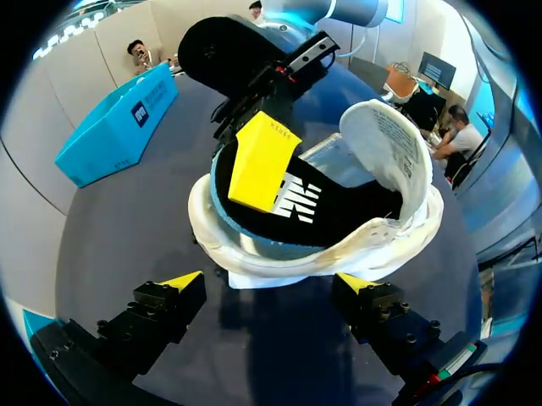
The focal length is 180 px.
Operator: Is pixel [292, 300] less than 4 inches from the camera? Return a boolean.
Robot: false
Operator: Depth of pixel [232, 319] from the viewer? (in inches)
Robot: about 6.5 inches
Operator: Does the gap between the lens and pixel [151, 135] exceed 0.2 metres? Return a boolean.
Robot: true
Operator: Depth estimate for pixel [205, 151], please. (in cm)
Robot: about 29.5 centimetres
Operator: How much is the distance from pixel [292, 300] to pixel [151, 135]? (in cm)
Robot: about 46.0 centimetres
